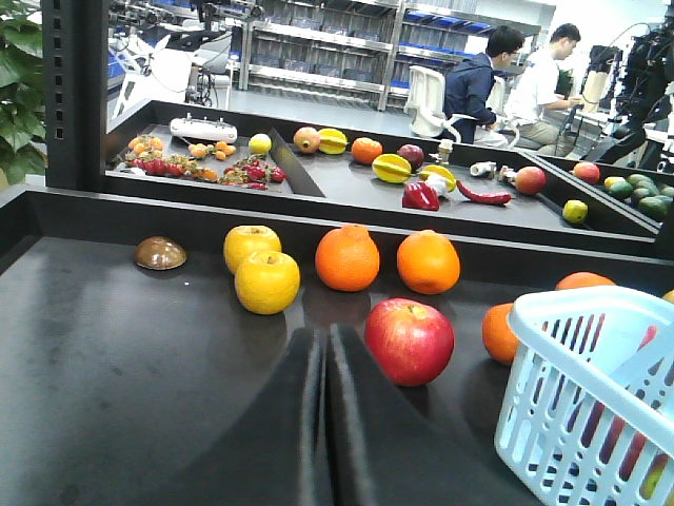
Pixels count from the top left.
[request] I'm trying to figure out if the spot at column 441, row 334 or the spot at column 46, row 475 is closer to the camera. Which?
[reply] the spot at column 46, row 475
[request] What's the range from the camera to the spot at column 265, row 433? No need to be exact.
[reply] ~3 inches
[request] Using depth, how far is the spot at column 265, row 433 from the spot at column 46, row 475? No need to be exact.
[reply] ~16 inches
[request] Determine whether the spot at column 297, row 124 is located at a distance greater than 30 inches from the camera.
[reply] yes
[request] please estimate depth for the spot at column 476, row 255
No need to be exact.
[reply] ~34 inches
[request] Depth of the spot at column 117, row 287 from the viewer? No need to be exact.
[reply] ~26 inches
